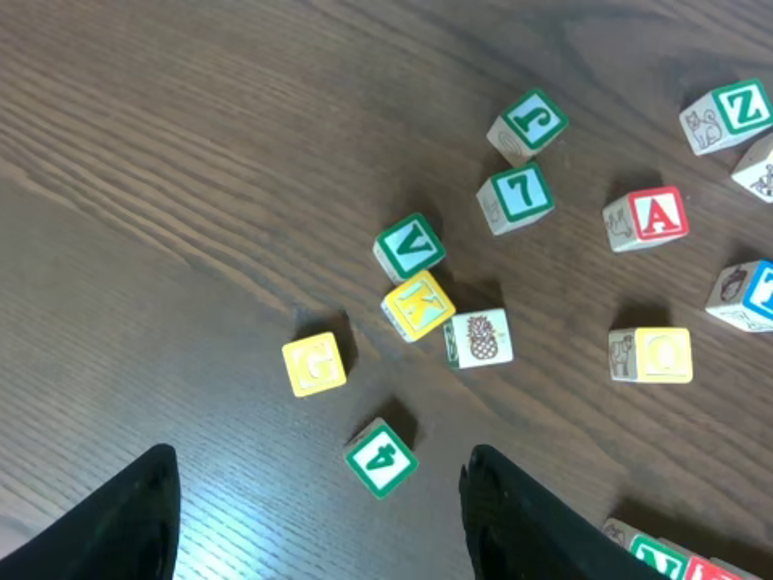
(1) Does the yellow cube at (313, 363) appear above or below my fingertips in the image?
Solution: above
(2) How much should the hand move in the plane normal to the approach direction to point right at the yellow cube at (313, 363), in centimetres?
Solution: left: 0.1 centimetres, down: 9.3 centimetres
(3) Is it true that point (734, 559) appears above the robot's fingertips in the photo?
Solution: no
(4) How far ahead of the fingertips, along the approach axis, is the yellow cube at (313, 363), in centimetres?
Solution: approximately 17.4 centimetres
